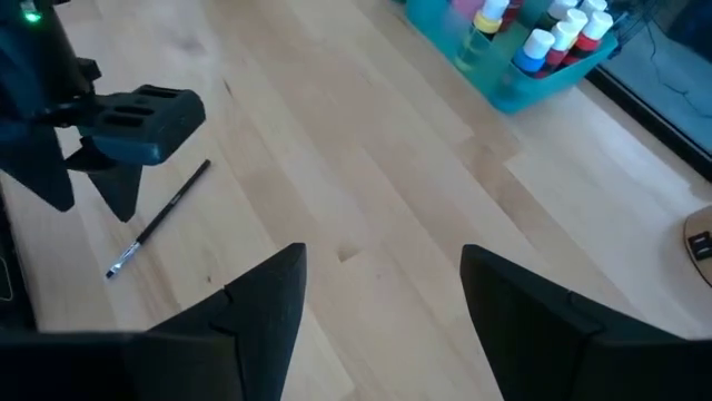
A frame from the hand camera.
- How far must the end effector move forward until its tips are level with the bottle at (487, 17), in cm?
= 39.8
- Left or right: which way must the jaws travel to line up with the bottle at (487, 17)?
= right
